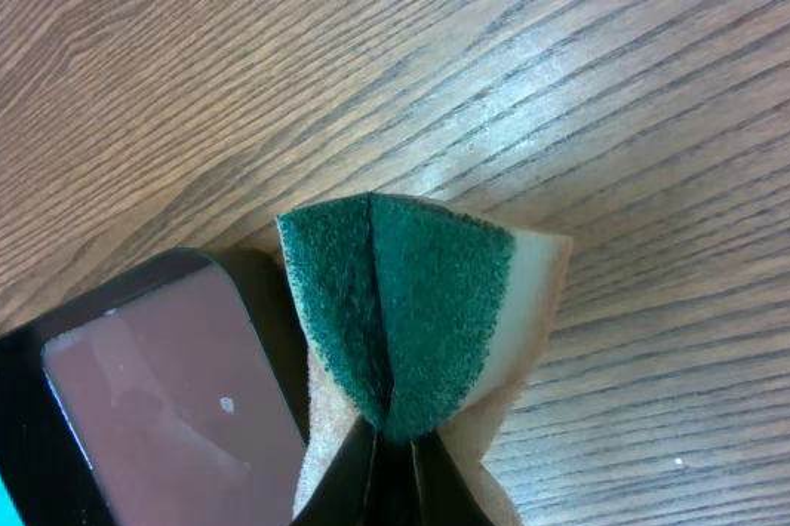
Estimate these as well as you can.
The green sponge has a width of 4.0 centimetres.
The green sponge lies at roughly 8.4 centimetres from the camera.
